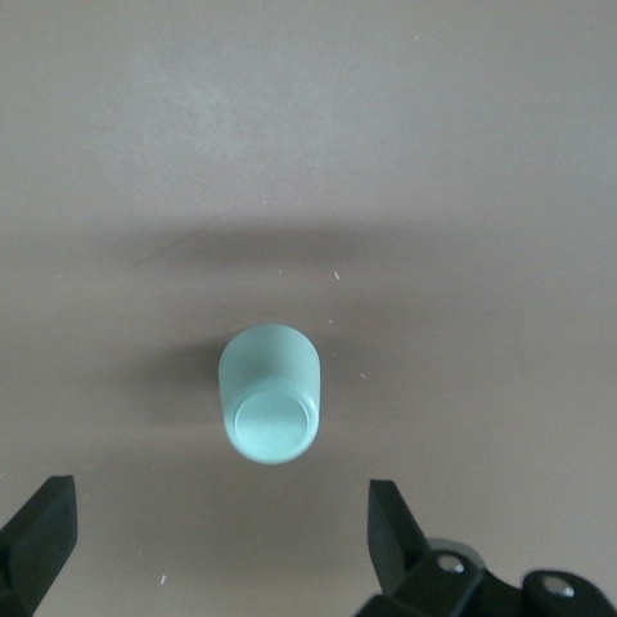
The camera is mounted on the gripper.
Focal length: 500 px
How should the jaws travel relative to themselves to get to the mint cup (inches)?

right 0.7 inches / up 0.4 inches / forward 5.9 inches

